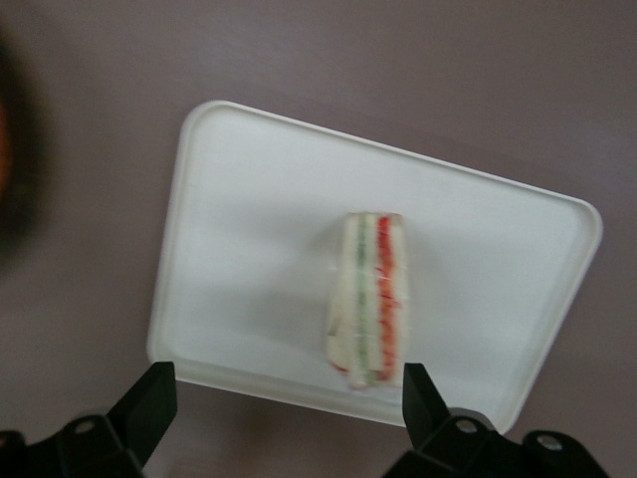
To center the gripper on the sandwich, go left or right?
right
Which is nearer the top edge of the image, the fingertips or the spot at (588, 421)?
the fingertips
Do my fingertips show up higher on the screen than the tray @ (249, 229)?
no
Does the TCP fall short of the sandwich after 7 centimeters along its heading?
yes
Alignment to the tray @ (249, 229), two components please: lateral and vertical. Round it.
left: 5 centimeters, up: 3 centimeters
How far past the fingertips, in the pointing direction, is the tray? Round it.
19 centimeters
